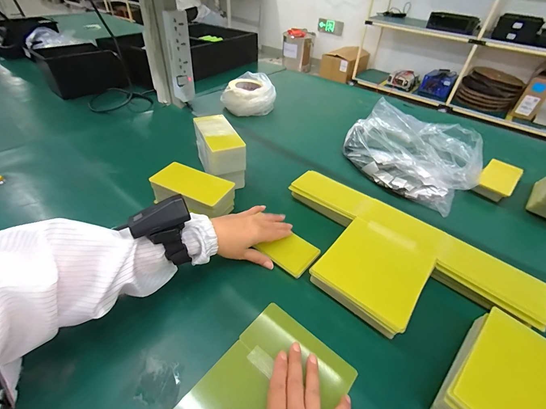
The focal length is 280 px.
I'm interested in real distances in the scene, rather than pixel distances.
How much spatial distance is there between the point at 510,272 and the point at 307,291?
296mm

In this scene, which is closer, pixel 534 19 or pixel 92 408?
pixel 92 408

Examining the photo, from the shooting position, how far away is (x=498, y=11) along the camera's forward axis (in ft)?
6.53

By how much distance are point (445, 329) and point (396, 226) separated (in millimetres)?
163

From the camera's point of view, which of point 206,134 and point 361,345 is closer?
point 361,345

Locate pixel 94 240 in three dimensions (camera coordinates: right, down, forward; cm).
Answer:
(-19.8, 4.0, 30.6)

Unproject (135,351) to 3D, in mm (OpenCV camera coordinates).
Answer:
(-168, 180, 337)

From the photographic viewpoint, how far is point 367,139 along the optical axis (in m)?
0.72

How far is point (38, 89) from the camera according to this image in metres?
0.93

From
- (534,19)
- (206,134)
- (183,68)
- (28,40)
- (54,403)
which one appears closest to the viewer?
(54,403)

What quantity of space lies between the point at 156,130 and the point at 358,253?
653 millimetres

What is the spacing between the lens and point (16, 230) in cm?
27.7

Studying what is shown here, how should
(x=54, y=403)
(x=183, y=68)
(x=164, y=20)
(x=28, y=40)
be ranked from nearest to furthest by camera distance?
1. (x=54, y=403)
2. (x=164, y=20)
3. (x=183, y=68)
4. (x=28, y=40)

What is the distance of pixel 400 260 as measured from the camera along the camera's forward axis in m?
0.42

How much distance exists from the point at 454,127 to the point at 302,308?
0.64 metres

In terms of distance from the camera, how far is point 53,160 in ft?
2.00

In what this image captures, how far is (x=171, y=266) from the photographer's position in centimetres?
38.6

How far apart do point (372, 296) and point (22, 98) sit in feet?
3.73

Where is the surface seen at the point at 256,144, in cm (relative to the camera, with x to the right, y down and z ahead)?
(-4.4, -16.5, 75.6)

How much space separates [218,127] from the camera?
0.57 meters

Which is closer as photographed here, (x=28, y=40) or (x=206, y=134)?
(x=206, y=134)

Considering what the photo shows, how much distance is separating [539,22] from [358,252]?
102.71 inches

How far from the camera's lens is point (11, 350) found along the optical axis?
0.27 m
